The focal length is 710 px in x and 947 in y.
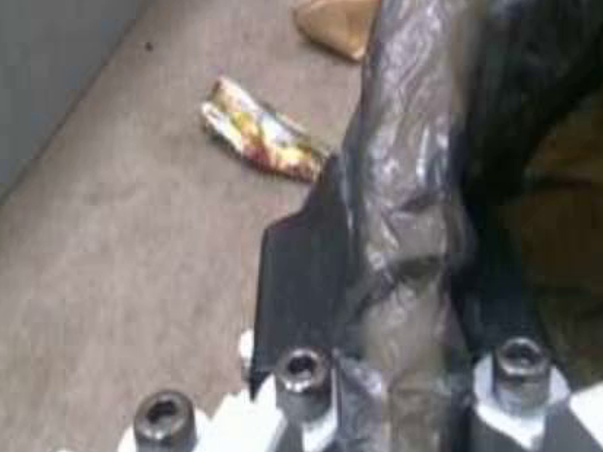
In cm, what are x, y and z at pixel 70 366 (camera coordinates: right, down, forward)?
(-18.6, 8.5, 58.1)

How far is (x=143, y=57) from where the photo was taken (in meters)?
0.828

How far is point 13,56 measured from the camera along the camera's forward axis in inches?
26.39

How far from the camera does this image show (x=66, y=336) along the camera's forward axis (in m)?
0.599

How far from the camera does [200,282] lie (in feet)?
2.066

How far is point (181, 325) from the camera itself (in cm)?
60.3

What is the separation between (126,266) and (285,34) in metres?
0.323

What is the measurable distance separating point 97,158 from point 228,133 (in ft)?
0.441

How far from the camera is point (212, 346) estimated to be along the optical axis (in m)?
0.590

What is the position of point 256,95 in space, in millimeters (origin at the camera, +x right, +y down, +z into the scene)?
(-51, -109, 789)

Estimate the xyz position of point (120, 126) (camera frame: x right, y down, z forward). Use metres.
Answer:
(-0.193, -0.080, 0.757)

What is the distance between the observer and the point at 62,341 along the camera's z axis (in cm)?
59.5

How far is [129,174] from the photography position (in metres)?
0.713

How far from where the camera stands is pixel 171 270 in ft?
2.090
